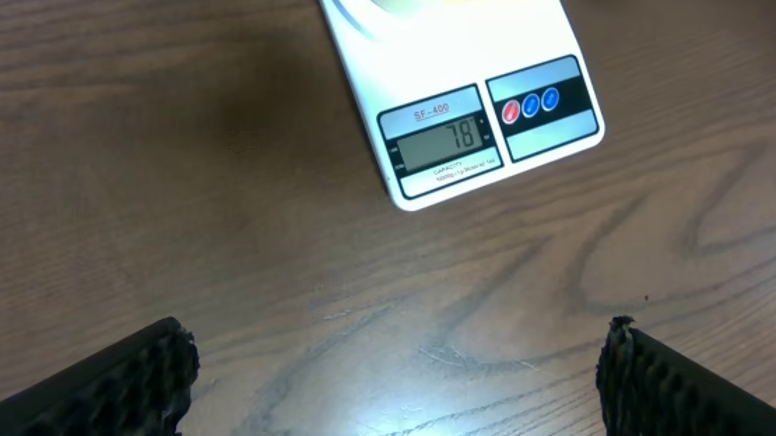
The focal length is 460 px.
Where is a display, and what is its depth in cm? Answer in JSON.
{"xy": [450, 140], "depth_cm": 27.8}
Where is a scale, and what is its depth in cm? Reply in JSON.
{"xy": [470, 77], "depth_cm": 28.2}
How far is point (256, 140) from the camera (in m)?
0.28
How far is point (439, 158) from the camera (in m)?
0.28
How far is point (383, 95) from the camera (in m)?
0.27
